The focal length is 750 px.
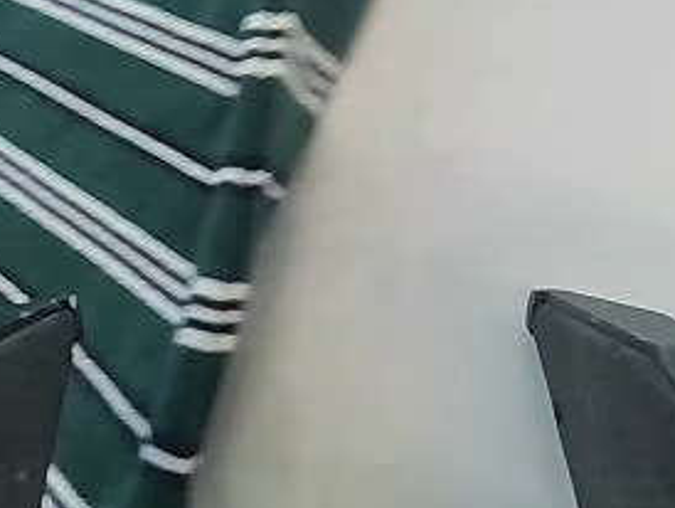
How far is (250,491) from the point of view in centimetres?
12.0

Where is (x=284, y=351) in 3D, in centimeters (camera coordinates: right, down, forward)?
(-0.9, 1.6, 12.3)

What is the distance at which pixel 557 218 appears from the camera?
111mm

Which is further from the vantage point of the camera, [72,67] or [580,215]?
[72,67]

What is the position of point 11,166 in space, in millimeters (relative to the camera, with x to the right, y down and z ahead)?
(-72, -19, 162)

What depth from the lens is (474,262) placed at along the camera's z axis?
0.114 m

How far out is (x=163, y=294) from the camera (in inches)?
5.25

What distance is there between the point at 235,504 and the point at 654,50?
9.4cm

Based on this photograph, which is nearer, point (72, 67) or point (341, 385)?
point (341, 385)

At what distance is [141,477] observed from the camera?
4.84 inches

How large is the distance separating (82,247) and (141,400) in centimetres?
3.6

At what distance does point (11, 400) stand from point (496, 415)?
65mm

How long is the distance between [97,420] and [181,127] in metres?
0.057

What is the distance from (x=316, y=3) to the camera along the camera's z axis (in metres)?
0.133

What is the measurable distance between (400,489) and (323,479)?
1.3 cm

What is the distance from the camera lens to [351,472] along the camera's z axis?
0.376 feet

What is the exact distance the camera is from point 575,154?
0.112 meters

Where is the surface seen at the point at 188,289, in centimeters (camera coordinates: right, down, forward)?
(-2.7, 0.6, 13.1)

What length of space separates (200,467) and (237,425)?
0.010 meters

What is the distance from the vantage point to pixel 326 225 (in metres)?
0.126
